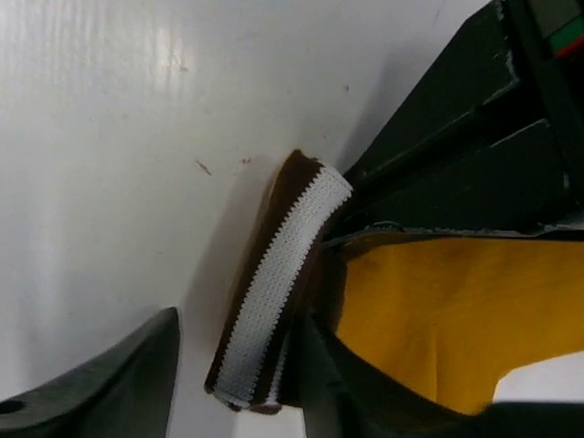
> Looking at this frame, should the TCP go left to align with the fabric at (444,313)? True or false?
False
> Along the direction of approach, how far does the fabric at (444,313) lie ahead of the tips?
0.031 metres
